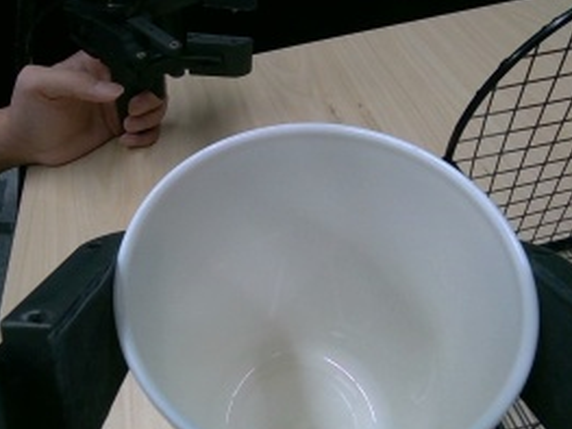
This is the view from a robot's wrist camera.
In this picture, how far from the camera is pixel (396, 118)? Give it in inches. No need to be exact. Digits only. 16
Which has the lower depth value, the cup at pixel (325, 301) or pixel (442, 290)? pixel (442, 290)
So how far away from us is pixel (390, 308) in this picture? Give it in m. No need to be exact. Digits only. 0.11
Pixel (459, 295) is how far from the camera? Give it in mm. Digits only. 88
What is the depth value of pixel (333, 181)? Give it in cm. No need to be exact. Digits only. 10
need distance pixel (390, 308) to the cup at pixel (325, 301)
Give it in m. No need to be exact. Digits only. 0.02
